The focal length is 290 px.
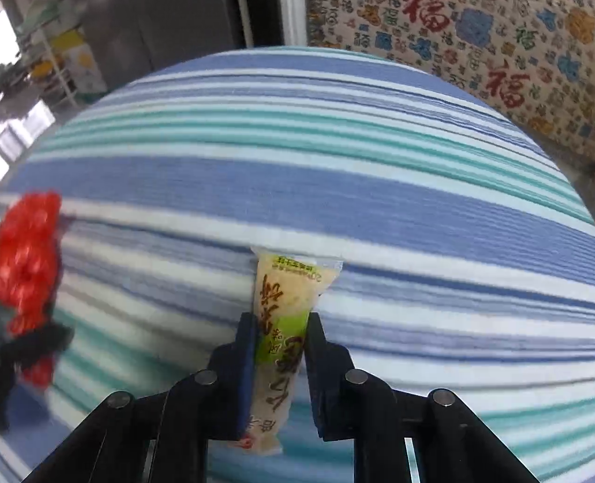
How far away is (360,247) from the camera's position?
0.520ft

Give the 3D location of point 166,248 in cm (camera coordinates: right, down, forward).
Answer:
(-7.9, 0.4, 16.1)

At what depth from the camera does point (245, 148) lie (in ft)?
0.669

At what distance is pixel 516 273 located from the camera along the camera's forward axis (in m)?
0.146

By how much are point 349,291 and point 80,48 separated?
1.630 meters

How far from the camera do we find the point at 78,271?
0.153 metres

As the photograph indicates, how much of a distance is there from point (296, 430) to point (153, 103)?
1.029 ft

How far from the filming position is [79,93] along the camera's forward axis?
1.197 m

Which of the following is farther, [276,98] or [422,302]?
[276,98]

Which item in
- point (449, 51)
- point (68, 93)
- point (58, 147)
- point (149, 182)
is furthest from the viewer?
point (68, 93)

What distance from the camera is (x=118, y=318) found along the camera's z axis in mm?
137

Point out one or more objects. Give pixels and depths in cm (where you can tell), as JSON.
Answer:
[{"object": "pale yellow-green snack packet", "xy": [293, 281], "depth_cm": 12.3}, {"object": "red bag", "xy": [27, 247]}]

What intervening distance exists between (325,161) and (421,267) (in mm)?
96

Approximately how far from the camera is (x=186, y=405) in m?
0.062

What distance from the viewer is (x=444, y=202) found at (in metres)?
0.175

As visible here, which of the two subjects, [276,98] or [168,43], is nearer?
[276,98]

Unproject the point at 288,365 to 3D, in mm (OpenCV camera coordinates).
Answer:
(-3, 49, 107)

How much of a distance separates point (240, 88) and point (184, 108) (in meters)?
0.058
